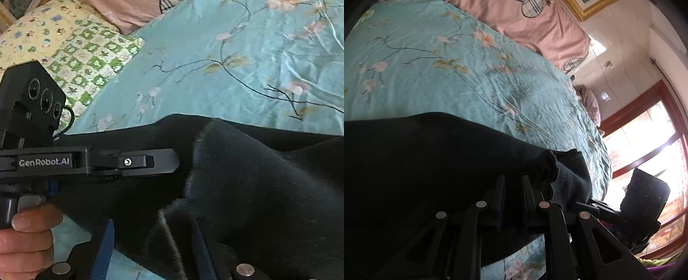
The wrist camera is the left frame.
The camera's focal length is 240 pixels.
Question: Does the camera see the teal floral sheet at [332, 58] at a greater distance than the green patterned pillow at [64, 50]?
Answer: No.

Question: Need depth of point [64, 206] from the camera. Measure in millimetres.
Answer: 294 mm.

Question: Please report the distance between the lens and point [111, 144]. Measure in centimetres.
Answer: 33 cm.

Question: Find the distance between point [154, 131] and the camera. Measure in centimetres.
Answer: 29 cm.

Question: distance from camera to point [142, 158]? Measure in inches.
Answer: 7 in.

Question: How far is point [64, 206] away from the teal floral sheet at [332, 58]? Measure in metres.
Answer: 0.39 m.

